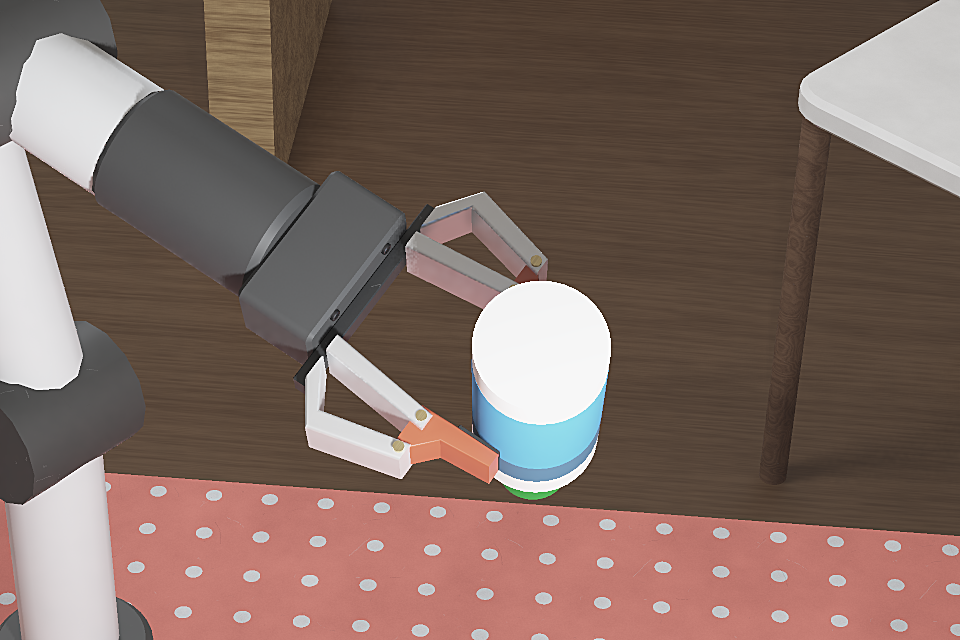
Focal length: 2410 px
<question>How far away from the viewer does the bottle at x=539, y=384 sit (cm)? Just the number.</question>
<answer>87</answer>
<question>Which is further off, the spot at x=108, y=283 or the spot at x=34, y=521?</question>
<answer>spot at x=108, y=283</answer>
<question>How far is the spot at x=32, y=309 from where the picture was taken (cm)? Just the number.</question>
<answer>115</answer>
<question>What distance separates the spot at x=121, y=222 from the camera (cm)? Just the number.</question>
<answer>279</answer>
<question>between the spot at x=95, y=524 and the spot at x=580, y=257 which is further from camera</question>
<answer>spot at x=580, y=257</answer>
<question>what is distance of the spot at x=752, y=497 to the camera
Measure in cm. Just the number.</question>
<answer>243</answer>
